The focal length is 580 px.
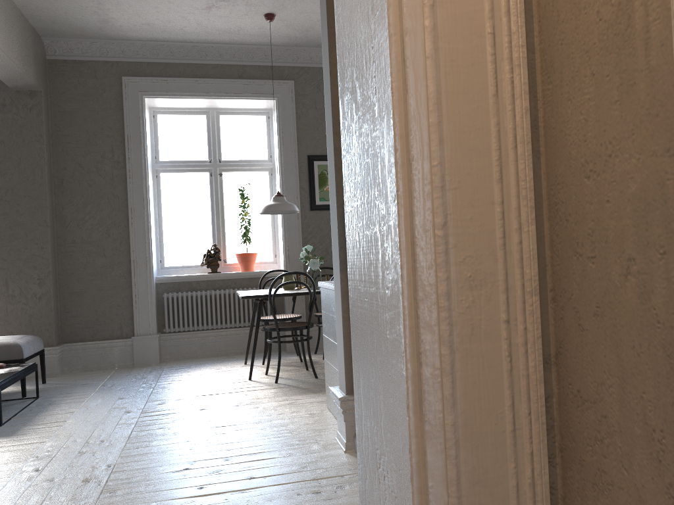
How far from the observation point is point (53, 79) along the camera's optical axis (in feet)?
19.2

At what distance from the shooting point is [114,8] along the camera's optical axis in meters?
5.12

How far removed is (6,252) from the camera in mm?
5531

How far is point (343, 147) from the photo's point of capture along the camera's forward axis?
1.21m

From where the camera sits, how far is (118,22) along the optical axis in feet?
17.8

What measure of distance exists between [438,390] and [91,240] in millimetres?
5798

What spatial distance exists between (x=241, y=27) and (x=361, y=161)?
17.0 ft

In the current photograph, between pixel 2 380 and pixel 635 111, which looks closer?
pixel 635 111

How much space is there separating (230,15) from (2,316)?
3551 millimetres

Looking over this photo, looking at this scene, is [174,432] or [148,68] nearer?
[174,432]

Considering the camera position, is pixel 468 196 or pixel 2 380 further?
pixel 2 380

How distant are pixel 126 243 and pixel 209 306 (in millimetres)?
1069

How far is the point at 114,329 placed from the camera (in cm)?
593

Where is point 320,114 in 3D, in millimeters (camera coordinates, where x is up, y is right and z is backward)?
(1536, -460, -6493)

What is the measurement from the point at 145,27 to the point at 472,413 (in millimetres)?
5741

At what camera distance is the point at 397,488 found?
95cm

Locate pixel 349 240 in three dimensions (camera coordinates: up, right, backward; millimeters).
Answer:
(25, -27, -1201)

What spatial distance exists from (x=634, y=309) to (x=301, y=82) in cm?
610

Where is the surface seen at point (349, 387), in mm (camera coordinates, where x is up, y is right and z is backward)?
(-711, -68, -3064)

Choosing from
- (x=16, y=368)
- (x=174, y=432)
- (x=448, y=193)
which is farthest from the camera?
(x=16, y=368)

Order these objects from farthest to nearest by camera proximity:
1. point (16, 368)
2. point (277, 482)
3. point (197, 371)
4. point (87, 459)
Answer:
point (197, 371) > point (16, 368) > point (87, 459) > point (277, 482)

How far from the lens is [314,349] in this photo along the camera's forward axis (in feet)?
21.0

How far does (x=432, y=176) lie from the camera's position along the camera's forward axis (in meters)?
0.86
